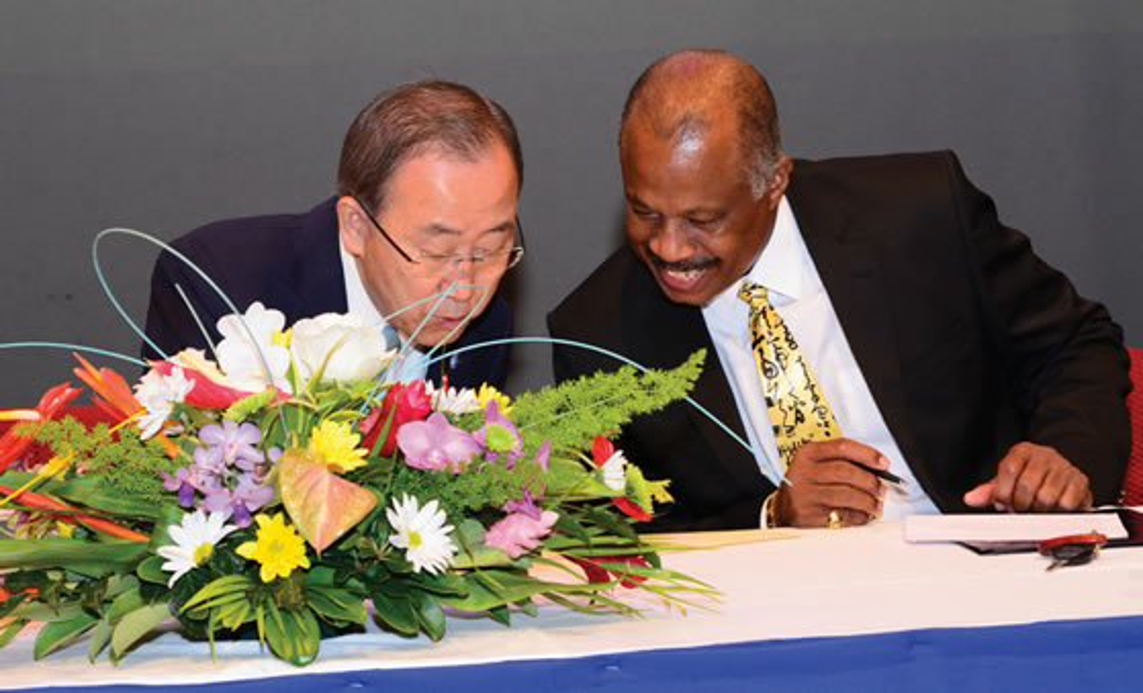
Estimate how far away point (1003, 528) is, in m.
2.000
